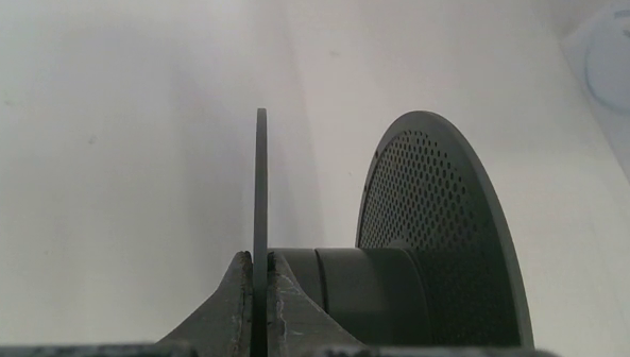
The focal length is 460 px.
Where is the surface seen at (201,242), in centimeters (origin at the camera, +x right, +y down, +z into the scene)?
(-8.7, 4.9, 33.9)

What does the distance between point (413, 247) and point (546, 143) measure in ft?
1.09

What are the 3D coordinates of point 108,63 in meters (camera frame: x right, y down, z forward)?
(-0.171, -0.095, 0.367)

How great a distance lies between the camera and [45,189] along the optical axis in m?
0.32

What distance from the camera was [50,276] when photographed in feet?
1.00

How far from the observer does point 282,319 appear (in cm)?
8.9

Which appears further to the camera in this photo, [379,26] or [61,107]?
[379,26]

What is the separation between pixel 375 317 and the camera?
0.504 feet

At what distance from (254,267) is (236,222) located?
22.9 cm

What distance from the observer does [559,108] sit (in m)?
0.47

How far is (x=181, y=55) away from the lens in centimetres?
38.5

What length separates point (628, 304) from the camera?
414 mm

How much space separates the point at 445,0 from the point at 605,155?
0.21m

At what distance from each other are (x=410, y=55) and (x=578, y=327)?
0.905 feet

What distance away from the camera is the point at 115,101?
358 mm

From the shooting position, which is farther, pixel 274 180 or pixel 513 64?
pixel 513 64

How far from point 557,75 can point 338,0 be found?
226mm

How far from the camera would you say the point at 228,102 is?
0.38 meters

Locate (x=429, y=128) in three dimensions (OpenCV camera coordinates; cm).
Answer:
(4.1, -1.8, 17.3)

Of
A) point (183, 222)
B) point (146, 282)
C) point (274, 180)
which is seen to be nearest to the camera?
point (146, 282)

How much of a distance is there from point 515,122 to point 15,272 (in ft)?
1.44

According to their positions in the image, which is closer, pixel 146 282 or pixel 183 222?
pixel 146 282

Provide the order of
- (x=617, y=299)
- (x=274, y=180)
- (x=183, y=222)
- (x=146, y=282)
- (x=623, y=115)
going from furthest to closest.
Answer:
(x=623, y=115) > (x=617, y=299) > (x=274, y=180) > (x=183, y=222) > (x=146, y=282)
